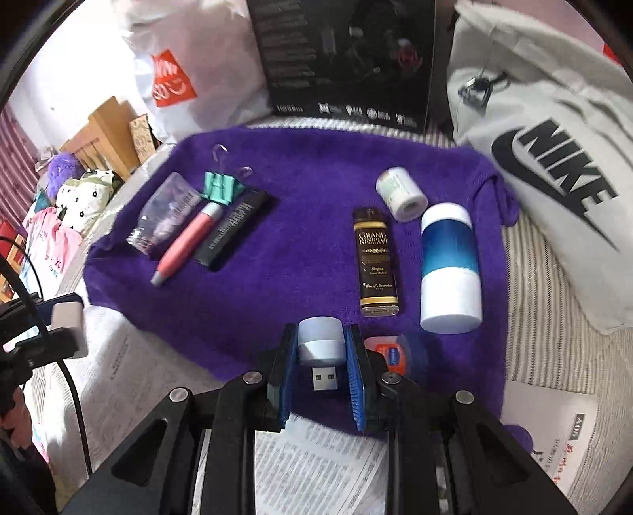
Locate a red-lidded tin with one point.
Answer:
[390, 353]

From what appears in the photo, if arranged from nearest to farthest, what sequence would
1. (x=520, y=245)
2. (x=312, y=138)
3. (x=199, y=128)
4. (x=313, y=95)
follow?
(x=520, y=245) → (x=312, y=138) → (x=313, y=95) → (x=199, y=128)

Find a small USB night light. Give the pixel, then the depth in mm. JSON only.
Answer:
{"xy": [320, 345], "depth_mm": 107}

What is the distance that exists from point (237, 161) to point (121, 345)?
0.725ft

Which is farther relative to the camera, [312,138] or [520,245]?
[312,138]

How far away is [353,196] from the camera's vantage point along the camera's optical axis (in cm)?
19.2

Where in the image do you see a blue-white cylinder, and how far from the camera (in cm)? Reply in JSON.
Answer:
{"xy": [449, 269], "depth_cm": 11.6}

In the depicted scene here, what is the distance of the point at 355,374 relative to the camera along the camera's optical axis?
0.08 m

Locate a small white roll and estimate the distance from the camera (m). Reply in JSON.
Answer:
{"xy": [402, 194], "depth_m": 0.156}

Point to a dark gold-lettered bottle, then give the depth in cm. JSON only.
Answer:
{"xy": [376, 264], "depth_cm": 15.0}

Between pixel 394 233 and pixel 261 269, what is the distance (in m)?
0.10

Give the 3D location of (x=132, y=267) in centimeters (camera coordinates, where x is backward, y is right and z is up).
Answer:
(-18.7, -18.7, 0.2)

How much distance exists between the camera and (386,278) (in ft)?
0.47

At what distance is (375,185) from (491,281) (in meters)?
0.12

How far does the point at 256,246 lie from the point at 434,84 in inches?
9.97

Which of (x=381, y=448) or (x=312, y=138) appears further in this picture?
(x=312, y=138)

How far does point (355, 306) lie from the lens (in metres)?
0.15

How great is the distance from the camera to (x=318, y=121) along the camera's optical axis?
0.28 meters

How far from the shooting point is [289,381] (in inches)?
3.27

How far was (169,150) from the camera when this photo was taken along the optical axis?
315 mm

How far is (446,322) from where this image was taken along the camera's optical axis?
0.366 feet

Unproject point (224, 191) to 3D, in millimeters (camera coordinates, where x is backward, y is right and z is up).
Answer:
(-203, -90, 72)
